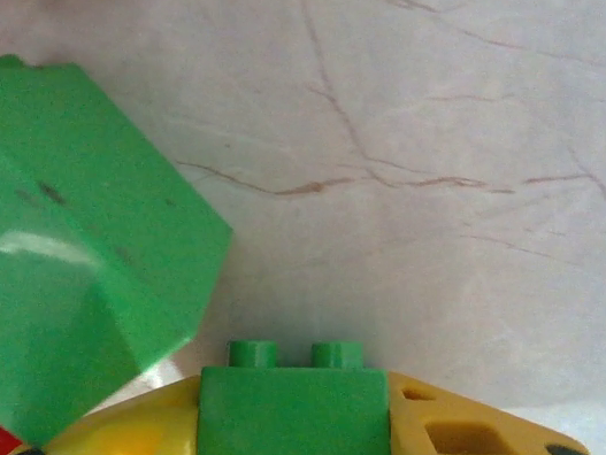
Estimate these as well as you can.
(1) Now find how far the green lego at <292, 436> is from the surface at <110, 61>.
Solution: My estimate is 6.5 centimeters.
(2) What is the true 3D distance from the surface at <44, 47> to the surface at <340, 155>?
Solution: Just about 5.0 centimeters.
(3) Depth to the green lego at <292, 436>, please.
Solution: Roughly 6.9 centimeters from the viewpoint.
